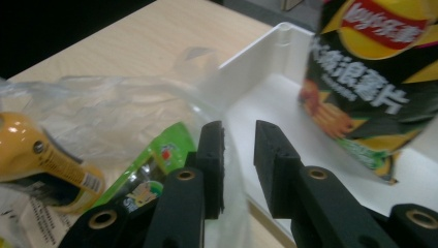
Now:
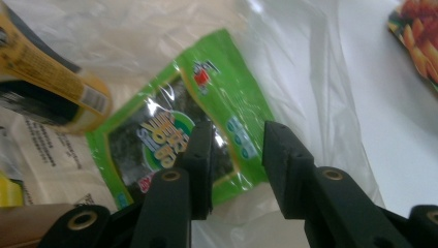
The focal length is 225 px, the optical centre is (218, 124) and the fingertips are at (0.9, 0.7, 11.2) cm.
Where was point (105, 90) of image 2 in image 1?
[100, 174]
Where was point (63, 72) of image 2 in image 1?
[72, 164]
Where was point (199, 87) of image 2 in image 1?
[165, 161]
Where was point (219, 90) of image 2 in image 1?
[178, 161]
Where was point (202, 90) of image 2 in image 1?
[167, 163]
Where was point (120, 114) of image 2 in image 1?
[111, 190]
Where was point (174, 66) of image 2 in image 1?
[148, 150]
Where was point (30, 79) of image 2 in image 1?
[51, 170]
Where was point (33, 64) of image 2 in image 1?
[54, 161]
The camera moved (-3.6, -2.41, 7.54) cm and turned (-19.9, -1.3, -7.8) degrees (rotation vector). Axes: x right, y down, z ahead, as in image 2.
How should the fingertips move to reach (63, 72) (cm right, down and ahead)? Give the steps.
In image 1: (72, 164)
Lens distortion: small
Without the rotation = (72, 164) rotated by (19.9, 1.3, 7.8) degrees = (78, 65)
Disparity in x = 78 - 63 = 15 px
Pixels from centre = 78 - 218 = -140 px
Depth = (focal length × move right - pixels from centre × move ahead) / disparity = (225 × (-3.6) - (-140) × 7.54) / 15 = (-810 - (-1055.6)) / 15 = 245.6 / 15 = 16.4 cm
Right of the camera = (x - centre x) × depth / focal length = (63 - 218) × 16.4 / 225 = -11.3 cm
Down from the camera = (y - centre y) × depth / focal length = (72 - 124) × 16.4 / 225 = -3.8 cm
Offset = (right, down, depth) - fingertips = (-11.3, -3.8, 16.4) - (0.9, 0.7, 11.2) = (-12.2, -4.5, 5.2) cm
If I closed now, would that point be between the fingertips? no
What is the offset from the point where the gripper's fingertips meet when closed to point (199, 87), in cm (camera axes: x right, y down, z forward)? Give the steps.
In image 1: (165, 161)
Lens distortion: small
Without the rotation = (165, 161) rotated by (19.9, 1.3, 7.8) degrees = (171, 75)
Disparity in x = 171 - 199 = -28 px
Pixels from centre = 171 - 218 = -47 px
Depth = (focal length × move right - pixels from centre × move ahead) / disparity = (225 × (-3.6) - (-47) × 7.54) / (-28) = (-810 - (-354.38)) / (-28) = -455.62 / (-28) = 16.3 cm
Right of the camera = (x - centre x) × depth / focal length = (199 - 218) × 16.3 / 225 = -1.4 cm
Down from the camera = (y - centre y) × depth / focal length = (87 - 124) × 16.3 / 225 = -2.7 cm
Offset = (right, down, depth) - fingertips = (-1.4, -2.7, 16.3) - (0.9, 0.7, 11.2) = (-2.3, -3.4, 5.1) cm
If I closed now, would that point be between the fingertips? no
